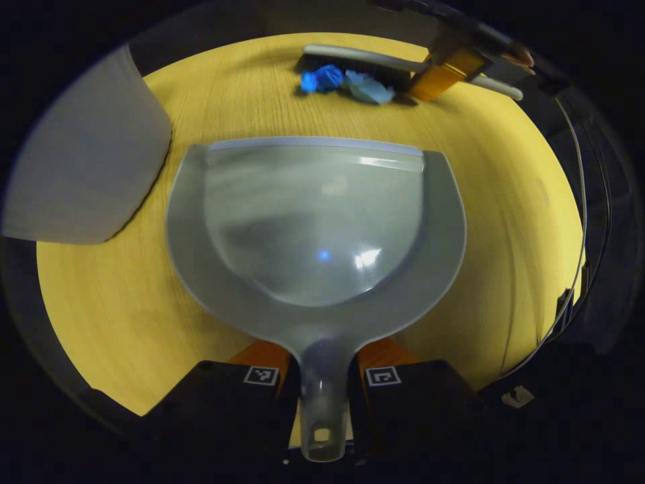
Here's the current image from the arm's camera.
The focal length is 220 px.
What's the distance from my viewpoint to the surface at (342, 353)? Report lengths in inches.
4.0 inches.
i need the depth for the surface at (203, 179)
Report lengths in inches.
5.8 inches.
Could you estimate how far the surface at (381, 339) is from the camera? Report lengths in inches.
4.2 inches.
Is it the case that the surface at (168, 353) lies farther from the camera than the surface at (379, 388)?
Yes.
